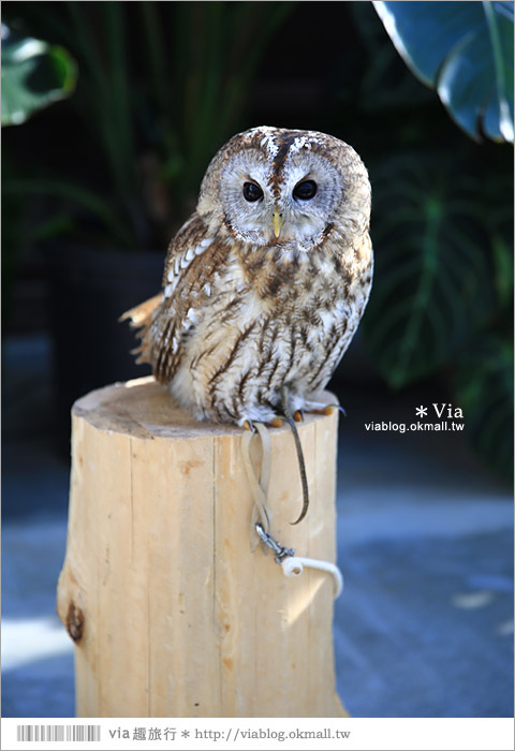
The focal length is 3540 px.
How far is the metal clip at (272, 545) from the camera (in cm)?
287.2
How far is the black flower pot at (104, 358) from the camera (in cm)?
384.0
